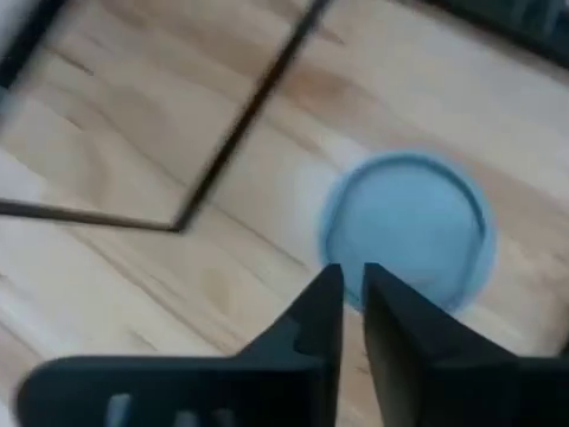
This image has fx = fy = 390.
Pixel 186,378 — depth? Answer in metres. approx. 0.036 metres
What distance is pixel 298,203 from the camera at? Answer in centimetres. approx. 24.7 centimetres
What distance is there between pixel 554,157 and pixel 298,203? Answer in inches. approx. 6.0 inches
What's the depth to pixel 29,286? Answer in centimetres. approx. 29.3 centimetres
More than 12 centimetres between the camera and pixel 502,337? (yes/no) yes
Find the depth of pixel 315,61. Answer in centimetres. approx. 25.7 centimetres
